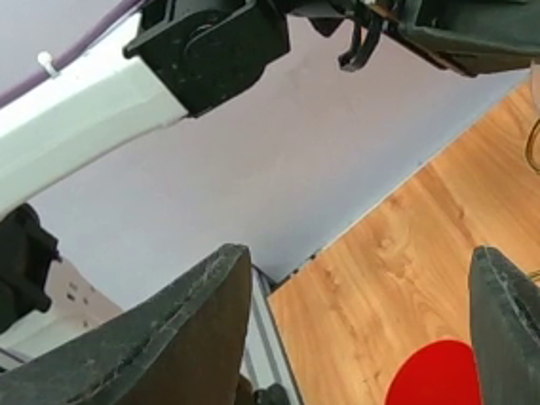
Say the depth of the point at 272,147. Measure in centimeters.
92.8 cm
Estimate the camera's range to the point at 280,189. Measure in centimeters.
96.2 cm
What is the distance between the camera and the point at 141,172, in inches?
35.8 in
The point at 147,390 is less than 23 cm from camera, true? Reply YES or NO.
YES
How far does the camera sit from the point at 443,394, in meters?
0.532 m
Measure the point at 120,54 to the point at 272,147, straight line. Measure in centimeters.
50.9 cm
